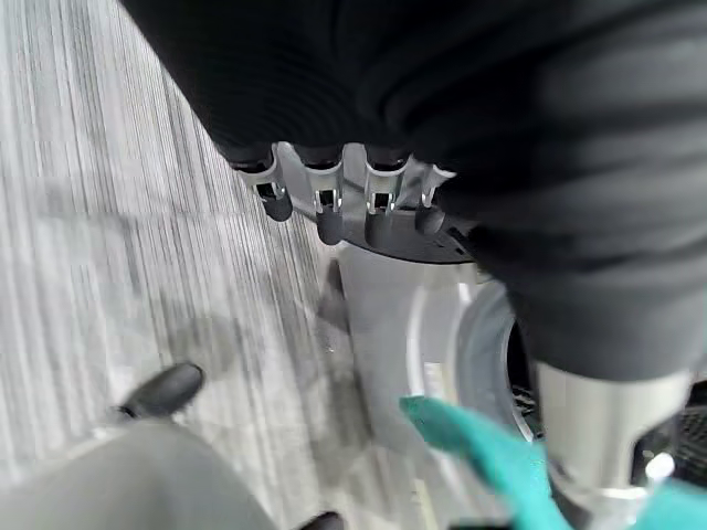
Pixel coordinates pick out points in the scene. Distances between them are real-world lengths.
Prompt: Straight-line distance, point (x=268, y=119) to point (x=71, y=45)?
Response: 66.5 cm

Prompt: Between point (x=71, y=45) and point (x=373, y=468), what's closest to the camera?
Response: point (x=71, y=45)

Prompt: How far does point (x=373, y=468) sit from point (x=178, y=267)?
Response: 51.8 cm

Prompt: How far is point (x=203, y=104) from where the picture was taken?
Response: 8.1 cm

Prompt: Quick sanity check: point (x=359, y=498) more than 100 cm out from the camera?
Response: no

Prompt: What's the z-distance of point (x=178, y=267) from the camera?
Response: 54.4 cm

Prompt: Depth comparison between point (x=303, y=440) and point (x=268, y=119): which is farther?
Response: point (x=303, y=440)

